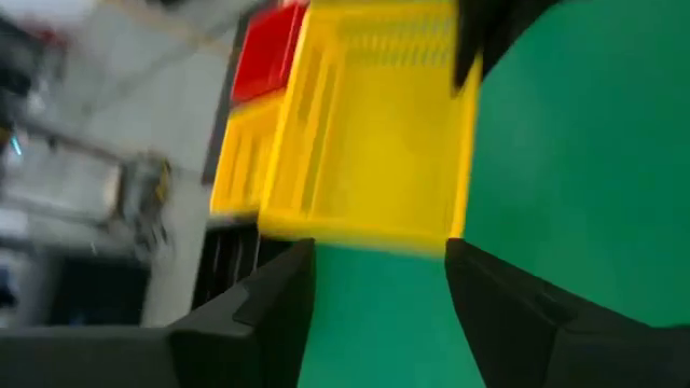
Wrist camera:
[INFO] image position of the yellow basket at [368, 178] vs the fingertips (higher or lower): higher
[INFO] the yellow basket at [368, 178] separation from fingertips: 15.4 cm
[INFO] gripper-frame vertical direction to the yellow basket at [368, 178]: down
